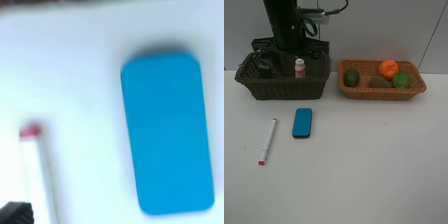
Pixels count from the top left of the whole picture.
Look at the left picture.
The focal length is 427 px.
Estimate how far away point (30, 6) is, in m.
0.257
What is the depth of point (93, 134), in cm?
28.0
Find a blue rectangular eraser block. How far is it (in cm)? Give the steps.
Location: (166, 135)
Opposite edges: (158, 53), (175, 213)
Size in pixels = √((175 − 158)² + (213 − 53)²) = 161 px
Real size ≈ 10.4 cm
Distance = focal length × real size ÷ size in pixels = 427 × 10.4 ÷ 161 = 27.6 cm
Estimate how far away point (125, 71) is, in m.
0.256
